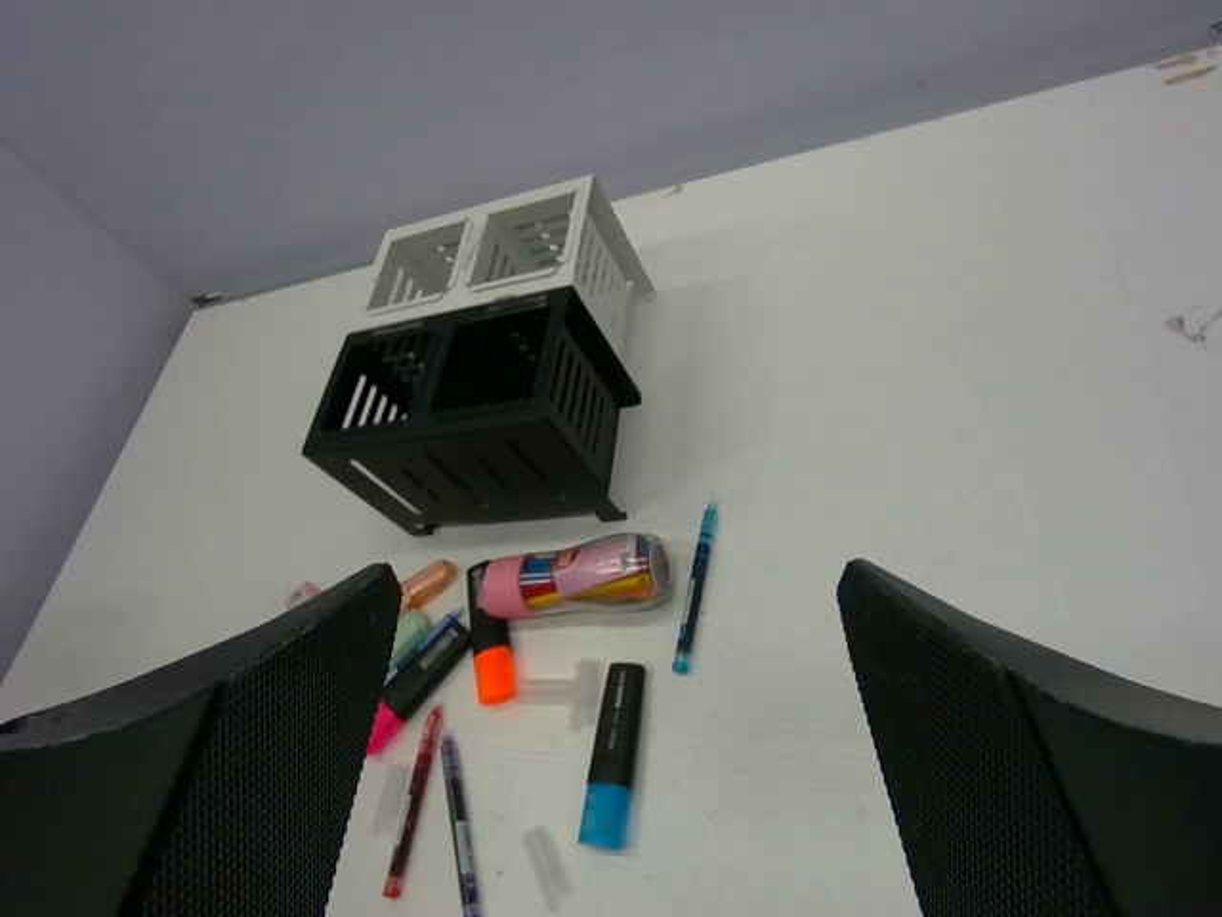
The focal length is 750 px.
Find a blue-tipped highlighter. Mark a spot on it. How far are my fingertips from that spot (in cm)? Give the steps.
Where the fingertips would meet: at (619, 560), depth ≈ 14.9 cm
Blue-tipped highlighter: at (611, 755), depth ≈ 43.8 cm
Ahead = object depth - fingertip depth = 43.8 - 14.9 = 28.9 cm
Right of the fingertips ≈ -0.7 cm
Down from the fingertips ≈ 14.9 cm
Distance = √(ahead² + right² + down²) = √(28.9² + (-0.7)² + 14.9²) = 32.5 cm
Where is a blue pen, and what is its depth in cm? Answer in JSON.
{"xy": [694, 583], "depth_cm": 48.6}
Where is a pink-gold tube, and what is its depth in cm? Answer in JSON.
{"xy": [573, 574], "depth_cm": 48.1}
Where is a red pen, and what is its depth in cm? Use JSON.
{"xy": [415, 797], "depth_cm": 48.3}
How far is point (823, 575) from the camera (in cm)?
46.1
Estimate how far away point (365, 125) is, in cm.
73.8
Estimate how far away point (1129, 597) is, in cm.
39.2
